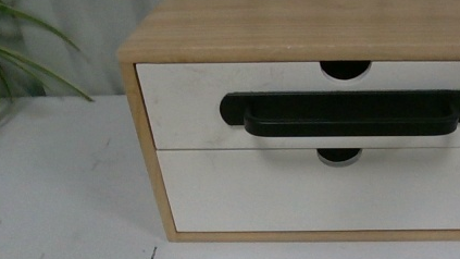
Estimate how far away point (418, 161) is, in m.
0.38
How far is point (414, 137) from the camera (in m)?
0.36
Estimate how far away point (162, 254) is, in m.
0.43
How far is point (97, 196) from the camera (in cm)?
51.4
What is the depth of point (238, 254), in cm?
41.7
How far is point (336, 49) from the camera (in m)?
0.32
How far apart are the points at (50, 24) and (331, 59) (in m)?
0.50
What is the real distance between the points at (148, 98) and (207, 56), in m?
0.06
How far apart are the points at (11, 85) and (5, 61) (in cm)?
4.7
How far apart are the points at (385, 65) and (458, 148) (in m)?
0.10
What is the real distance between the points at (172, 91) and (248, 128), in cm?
6.8
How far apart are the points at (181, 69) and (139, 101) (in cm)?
4.6
